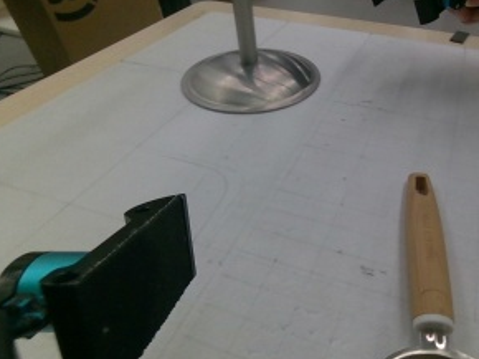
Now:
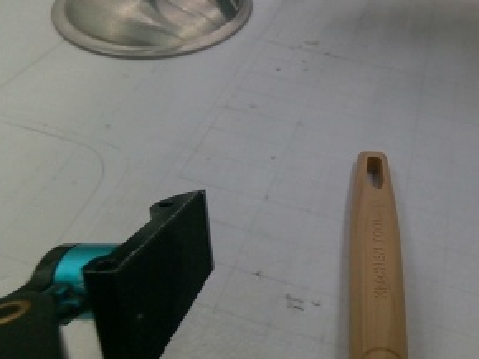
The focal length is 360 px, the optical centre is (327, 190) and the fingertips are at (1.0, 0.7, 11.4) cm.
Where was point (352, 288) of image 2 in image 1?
[410, 258]
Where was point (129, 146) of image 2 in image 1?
[242, 170]
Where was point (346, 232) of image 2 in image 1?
[401, 227]
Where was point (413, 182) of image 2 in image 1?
[451, 196]
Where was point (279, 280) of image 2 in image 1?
[355, 256]
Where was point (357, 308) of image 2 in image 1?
[414, 268]
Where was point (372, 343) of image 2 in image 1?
[426, 286]
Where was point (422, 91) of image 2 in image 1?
[455, 134]
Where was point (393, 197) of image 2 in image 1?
[436, 204]
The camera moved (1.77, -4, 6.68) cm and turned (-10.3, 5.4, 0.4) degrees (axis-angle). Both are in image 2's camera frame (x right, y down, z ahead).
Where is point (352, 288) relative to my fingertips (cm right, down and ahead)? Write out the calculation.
Same point in image 1: (410, 258)
Lens distortion: small
Corrected for the turn = (410, 258) rotated by (10.3, -5.4, -0.4) degrees = (374, 191)
Disparity in y = 191 - 288 = -97 px
Pixels from centre = 191 - 190 = 1 px
Depth = (focal length * move down - pixels from centre * move ahead) / disparity = (360 * (-4) - 1 * 6.68) / (-97) = (-1440 - 6.68) / (-97) = -1446.68 / (-97) = 14.9 cm
Right of the camera = (x - centre x) * depth / focal length = (352 - 327) * 14.9 / 360 = 1.0 cm
Down from the camera = (y - centre y) * depth / focal length = (288 - 190) * 14.9 / 360 = 4.1 cm
From the fingertips = (right, down, depth) - fingertips = (1.0, 4.1, 14.9) - (1.0, 0.7, 11.4) = (0.0, 3.4, 3.5) cm
Between the fingers? no
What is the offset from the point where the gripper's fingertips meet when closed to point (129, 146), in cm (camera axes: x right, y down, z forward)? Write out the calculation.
Same point in image 1: (242, 170)
Lens distortion: small
Corrected for the turn = (242, 170) rotated by (10.3, -5.4, -0.4) degrees = (202, 103)
Disparity in x = 202 - 129 = 73 px
Pixels from centre = 202 - 327 = -125 px
Depth = (focal length * move right - pixels from centre * move ahead) / disparity = (360 * 1.77 - (-125) * 6.68) / 73 = (637.2 - (-835)) / 73 = 1472.2 / 73 = 20.2 cm
Right of the camera = (x - centre x) * depth / focal length = (129 - 327) * 20.2 / 360 = -11.1 cm
Down from the camera = (y - centre y) * depth / focal length = (146 - 190) * 20.2 / 360 = -2.5 cm
From the fingertips = (right, down, depth) - fingertips = (-11.1, -2.5, 20.2) - (1.0, 0.7, 11.4) = (-12.1, -3.2, 8.8) cm
Between the fingers? no
